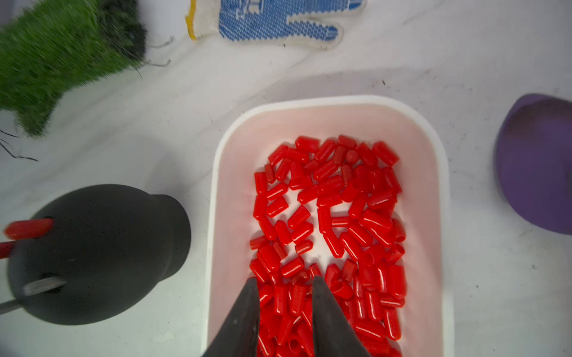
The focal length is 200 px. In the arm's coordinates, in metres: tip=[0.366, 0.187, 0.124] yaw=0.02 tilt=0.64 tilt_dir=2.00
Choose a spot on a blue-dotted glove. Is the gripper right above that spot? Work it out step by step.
Blue-dotted glove: at (284, 21)
Where the gripper would land: (314, 243)
Gap right in the image ~ -0.028 m
Gap up in the image ~ 0.227 m
Image right, in the arm's axes = (cos(yaw), sin(yaw)) = (cos(0.02), sin(0.02)) = (1.000, 0.020)
Image up, in the arm's axes = (-sin(yaw), cos(yaw)) = (-0.020, 1.000)
Move = gap right * image right + gap up * image up = -0.028 * (1.000, 0.020) + 0.227 * (-0.020, 1.000) = (-0.033, 0.226) m
New position = tip + move = (0.366, 0.187) + (-0.033, 0.226) = (0.333, 0.413) m
Length of the move = sqrt((-0.033)**2 + 0.226**2) = 0.228 m
Lined up (within 0.02 m)? 0.228 >= 0.02, so no
